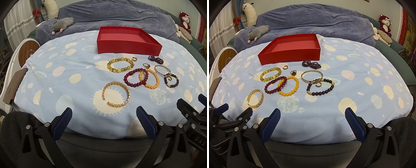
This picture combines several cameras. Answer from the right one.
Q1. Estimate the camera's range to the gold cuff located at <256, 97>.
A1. 0.181 m

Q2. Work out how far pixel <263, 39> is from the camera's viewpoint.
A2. 0.795 m

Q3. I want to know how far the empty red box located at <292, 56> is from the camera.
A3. 0.260 m

